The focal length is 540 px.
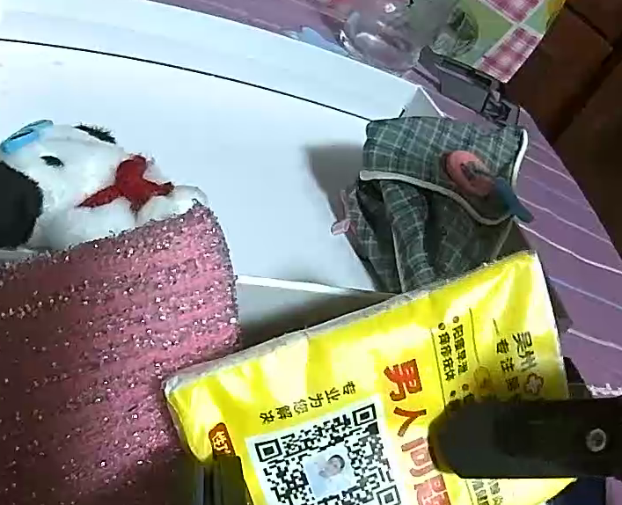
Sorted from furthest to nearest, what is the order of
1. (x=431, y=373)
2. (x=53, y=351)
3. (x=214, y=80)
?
(x=214, y=80)
(x=431, y=373)
(x=53, y=351)

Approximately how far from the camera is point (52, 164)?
5.84 inches

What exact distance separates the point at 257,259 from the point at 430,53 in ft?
1.46

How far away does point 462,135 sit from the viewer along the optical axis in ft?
0.84

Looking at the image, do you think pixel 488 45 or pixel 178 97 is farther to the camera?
pixel 488 45

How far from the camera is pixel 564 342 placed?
29.7 centimetres

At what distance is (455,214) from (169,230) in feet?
0.46

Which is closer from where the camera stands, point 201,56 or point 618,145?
point 201,56

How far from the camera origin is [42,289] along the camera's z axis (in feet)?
0.33

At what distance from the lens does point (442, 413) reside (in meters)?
0.13

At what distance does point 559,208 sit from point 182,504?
440 mm

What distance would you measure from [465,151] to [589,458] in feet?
0.55

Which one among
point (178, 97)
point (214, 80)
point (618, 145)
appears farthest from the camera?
point (618, 145)

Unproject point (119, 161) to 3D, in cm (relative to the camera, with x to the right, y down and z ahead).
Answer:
(-5.8, -3.0, 15.9)

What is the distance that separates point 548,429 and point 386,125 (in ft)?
0.55

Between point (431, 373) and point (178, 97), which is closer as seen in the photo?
point (431, 373)

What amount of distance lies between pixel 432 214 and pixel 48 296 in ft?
0.54

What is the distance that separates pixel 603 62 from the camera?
1.973 ft

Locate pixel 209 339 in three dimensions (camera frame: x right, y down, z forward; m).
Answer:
(-0.024, 0.021, 0.125)

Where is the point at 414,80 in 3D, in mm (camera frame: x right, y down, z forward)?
(100, -160, 479)

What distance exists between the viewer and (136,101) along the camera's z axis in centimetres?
25.3

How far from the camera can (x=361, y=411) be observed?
124 mm

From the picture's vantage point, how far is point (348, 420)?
12.3 cm
